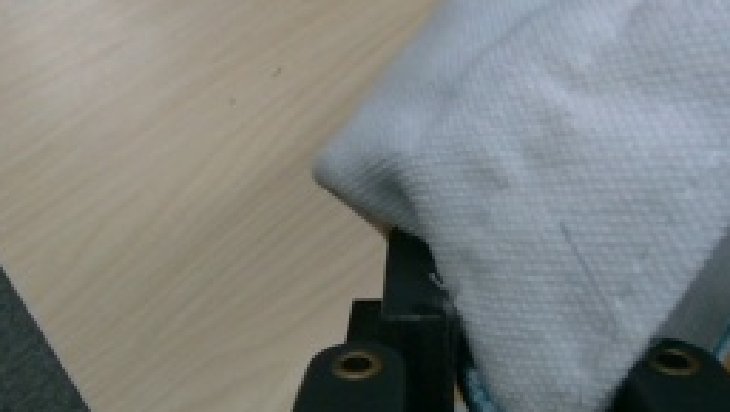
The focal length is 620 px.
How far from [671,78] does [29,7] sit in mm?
493

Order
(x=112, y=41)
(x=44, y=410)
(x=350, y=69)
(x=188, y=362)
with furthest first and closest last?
(x=44, y=410)
(x=112, y=41)
(x=350, y=69)
(x=188, y=362)

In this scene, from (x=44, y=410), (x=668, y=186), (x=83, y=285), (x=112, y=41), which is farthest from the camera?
(x=44, y=410)

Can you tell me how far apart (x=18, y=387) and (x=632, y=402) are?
1238mm

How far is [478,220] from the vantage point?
0.088 metres

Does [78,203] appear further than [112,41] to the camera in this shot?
No

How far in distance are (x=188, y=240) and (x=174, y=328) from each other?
5.0cm

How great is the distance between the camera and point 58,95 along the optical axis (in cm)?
42.0

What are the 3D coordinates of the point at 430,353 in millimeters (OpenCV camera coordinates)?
(9, 20, 82)

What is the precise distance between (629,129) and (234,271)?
0.284 m

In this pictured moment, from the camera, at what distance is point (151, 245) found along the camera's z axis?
0.354 metres

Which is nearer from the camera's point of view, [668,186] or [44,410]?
[668,186]

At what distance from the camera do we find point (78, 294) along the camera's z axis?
1.135 feet

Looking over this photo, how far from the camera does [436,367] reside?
0.082m

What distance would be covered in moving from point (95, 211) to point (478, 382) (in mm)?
332

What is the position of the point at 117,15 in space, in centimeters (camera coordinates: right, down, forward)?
(-16.9, -13.1, 44.8)

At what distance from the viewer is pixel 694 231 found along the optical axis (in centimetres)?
7.1

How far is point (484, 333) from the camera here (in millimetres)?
84

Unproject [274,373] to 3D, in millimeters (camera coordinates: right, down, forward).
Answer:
(-44, 82, 307)

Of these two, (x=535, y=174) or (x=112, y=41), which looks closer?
(x=535, y=174)

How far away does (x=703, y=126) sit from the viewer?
0.238ft

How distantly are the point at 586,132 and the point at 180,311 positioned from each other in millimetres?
288

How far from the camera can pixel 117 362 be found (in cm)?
32.4
